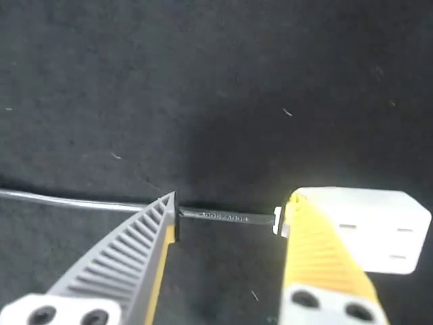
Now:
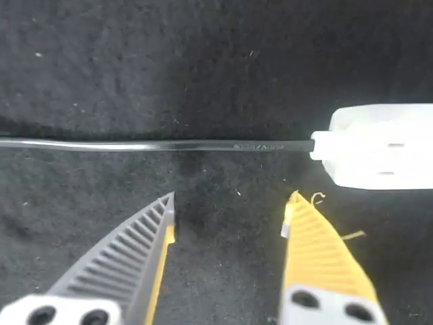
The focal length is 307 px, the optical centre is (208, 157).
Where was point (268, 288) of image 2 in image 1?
out of view
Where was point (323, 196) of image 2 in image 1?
hidden
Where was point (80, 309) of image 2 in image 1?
on the gripper
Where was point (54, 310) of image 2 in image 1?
on the gripper
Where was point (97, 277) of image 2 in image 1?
on the gripper
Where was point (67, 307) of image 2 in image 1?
on the gripper
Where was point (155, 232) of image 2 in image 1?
on the gripper
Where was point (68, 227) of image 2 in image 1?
hidden
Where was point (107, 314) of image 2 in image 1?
on the gripper
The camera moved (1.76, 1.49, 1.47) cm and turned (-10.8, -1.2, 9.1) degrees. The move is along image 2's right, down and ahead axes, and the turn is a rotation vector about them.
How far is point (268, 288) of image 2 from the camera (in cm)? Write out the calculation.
Same point in image 1: out of view, so can't triangulate
Depth by eye ≈ 17.2 cm
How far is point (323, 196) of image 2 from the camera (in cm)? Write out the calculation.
Same point in image 1: hidden, so can't triangulate
Depth by eye ≈ 14.5 cm
